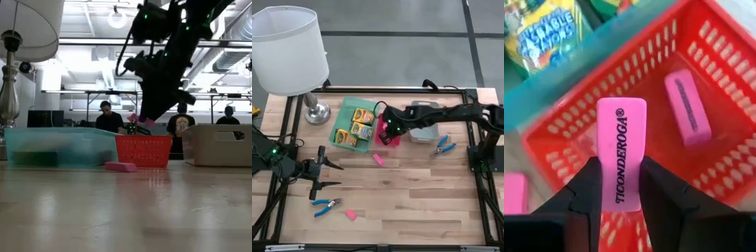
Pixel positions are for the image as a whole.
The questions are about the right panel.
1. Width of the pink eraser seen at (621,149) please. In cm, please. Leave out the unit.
1.9
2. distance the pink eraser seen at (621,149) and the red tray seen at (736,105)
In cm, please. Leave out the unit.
12.4
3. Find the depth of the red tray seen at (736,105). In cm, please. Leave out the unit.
17.1
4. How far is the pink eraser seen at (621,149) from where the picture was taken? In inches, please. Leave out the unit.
3.7
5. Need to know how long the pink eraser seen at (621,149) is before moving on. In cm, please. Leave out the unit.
5.1
